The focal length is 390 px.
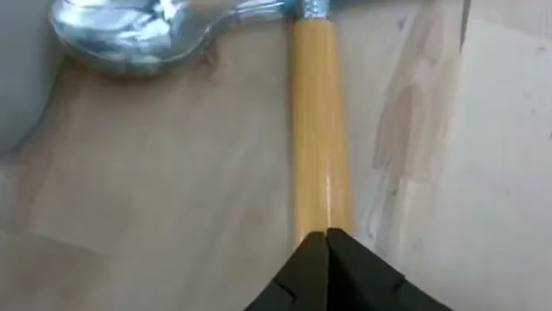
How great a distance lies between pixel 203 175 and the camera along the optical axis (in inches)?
4.75

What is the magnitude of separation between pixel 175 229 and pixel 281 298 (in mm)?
60

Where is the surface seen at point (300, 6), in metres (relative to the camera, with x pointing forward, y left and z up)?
(0.124, -0.008, 0.047)

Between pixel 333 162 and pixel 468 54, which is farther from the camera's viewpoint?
pixel 468 54

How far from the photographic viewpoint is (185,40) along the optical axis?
0.385ft

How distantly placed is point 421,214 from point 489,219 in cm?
2.3

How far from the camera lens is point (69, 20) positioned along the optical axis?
0.363 feet

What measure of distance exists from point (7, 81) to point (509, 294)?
159 mm

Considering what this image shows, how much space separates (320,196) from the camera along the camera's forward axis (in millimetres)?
106

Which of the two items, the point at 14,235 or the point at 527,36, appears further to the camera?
the point at 527,36

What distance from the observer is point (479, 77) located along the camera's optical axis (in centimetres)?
13.1

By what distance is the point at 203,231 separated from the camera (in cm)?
11.7

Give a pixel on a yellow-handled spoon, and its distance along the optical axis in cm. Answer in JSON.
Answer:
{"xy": [319, 139], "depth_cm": 11.1}

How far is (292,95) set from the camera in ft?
0.42

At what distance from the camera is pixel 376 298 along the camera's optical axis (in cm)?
6.5

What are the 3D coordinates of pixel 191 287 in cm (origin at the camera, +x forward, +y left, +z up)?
(11.3, 2.5, -3.9)

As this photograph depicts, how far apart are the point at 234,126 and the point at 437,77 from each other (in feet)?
0.23
